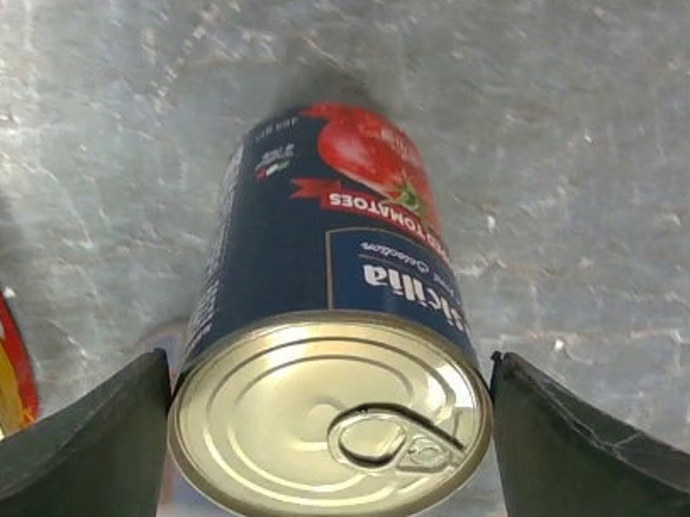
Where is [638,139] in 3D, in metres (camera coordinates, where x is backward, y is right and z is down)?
(-0.288, 0.126, -0.051)

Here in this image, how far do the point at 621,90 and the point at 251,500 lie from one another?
0.738 feet

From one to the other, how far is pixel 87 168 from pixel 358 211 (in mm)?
144

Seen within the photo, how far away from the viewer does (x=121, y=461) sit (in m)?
0.11

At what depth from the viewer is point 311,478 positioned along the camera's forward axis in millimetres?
146

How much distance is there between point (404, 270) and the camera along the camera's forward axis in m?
0.15

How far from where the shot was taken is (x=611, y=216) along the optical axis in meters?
0.30

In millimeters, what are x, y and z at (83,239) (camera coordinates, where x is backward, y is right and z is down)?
(-271, -107, -7)

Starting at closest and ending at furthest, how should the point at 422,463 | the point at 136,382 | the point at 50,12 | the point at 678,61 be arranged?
the point at 136,382
the point at 422,463
the point at 50,12
the point at 678,61

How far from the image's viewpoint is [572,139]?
0.28m

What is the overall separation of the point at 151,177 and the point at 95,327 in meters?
0.07

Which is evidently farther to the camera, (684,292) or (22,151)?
(684,292)

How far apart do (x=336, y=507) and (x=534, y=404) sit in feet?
0.20

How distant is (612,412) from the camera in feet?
1.15

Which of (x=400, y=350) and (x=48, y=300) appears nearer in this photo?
(x=400, y=350)

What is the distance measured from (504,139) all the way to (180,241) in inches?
5.56

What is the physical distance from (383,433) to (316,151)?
0.291 feet

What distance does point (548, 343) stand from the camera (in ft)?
1.07

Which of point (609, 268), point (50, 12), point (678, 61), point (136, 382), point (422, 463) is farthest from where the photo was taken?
point (609, 268)

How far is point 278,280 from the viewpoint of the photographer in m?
0.14

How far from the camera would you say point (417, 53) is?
0.26 m

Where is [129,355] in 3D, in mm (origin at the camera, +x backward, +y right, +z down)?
(-295, -97, 44)
